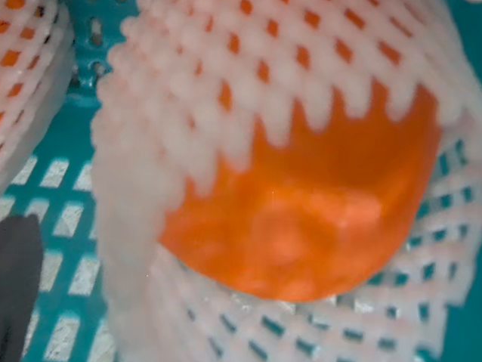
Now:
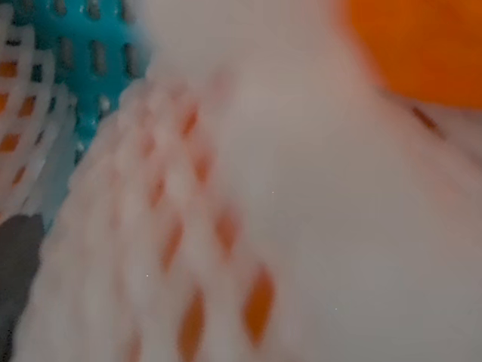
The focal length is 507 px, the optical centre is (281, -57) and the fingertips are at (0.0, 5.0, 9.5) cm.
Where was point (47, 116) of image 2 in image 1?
[53, 24]
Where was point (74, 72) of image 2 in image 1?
out of view
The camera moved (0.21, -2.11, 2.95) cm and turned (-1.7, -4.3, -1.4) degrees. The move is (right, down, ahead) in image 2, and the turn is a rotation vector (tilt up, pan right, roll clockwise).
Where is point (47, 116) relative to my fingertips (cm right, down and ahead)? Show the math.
Same point in image 1: (53, 24)
Lens distortion: small
Without the rotation = (53, 24) rotated by (1.7, 4.3, 1.4) degrees = (97, 2)
Disparity in y = 2 - 116 = -114 px
Pixels from centre = 2 - (-57) = 59 px
Depth = (focal length · move down - pixels from centre · move ahead) / disparity = (507 · (-2.11) - 59 · 2.95) / (-114) = (-1069.77 - 174.05) / (-114) = -1243.82 / (-114) = 10.9 cm
Right of the camera ≈ -5.0 cm
Down from the camera ≈ 3.5 cm
From the fingertips = (right, down, depth) - fingertips = (-5.0, 3.5, 10.9) - (0.0, 5.0, 9.5) = (-5.0, -1.5, 1.4) cm
Is that point where the fingertips would close? no
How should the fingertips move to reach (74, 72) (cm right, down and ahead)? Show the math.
Same point in image 1: out of view, so can't triangulate
Depth by eye ≈ 13.1 cm
Right of the camera ≈ -5.3 cm
Down from the camera ≈ 3.1 cm
From the fingertips = (right, down, depth) - fingertips = (-5.3, 3.1, 13.1) - (0.0, 5.0, 9.5) = (-5.3, -1.9, 3.6) cm
Is that point where the fingertips would close? no
